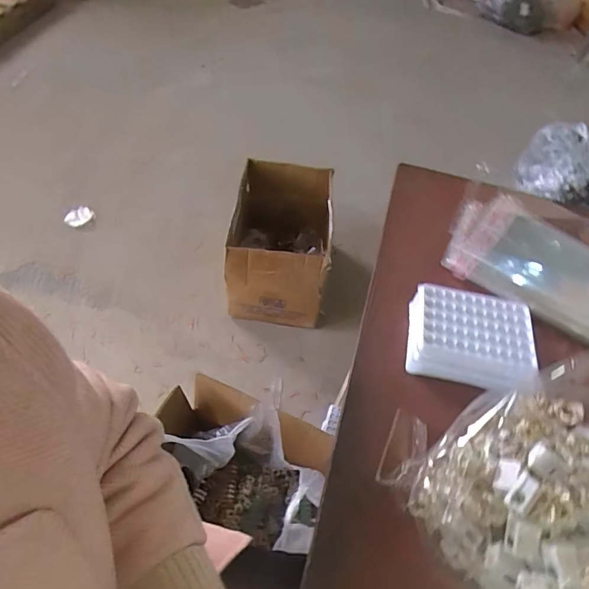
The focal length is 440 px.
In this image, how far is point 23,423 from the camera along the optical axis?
0.755 feet

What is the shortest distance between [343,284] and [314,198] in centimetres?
29.1

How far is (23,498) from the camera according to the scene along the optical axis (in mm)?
234

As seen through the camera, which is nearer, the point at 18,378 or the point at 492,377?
the point at 18,378

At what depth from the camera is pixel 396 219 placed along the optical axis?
2.060 ft

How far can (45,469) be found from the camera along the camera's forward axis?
24.1 centimetres

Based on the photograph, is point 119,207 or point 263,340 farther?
point 119,207

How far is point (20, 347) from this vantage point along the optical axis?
23.8 centimetres

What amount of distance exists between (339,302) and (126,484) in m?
1.086

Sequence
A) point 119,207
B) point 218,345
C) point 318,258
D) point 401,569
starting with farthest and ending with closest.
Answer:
point 119,207
point 218,345
point 318,258
point 401,569

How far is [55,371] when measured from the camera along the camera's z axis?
0.824 ft

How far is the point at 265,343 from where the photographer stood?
133.5cm

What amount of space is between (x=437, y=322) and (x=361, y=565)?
250mm

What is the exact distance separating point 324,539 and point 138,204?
1.527 metres

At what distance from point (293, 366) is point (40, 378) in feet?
3.639

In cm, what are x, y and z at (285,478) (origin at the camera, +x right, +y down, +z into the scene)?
(-1.9, 40.0, 96.1)

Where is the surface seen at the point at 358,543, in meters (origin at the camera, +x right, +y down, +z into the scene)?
(0.057, 0.221, 0.391)

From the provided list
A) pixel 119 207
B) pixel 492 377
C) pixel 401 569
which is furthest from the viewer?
pixel 119 207

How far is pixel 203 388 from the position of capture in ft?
3.003

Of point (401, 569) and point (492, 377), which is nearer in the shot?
point (401, 569)

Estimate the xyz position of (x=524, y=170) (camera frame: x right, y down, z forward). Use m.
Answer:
(0.887, -0.479, 1.698)

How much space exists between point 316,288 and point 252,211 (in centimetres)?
42.8

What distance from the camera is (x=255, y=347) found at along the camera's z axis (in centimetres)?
131.0
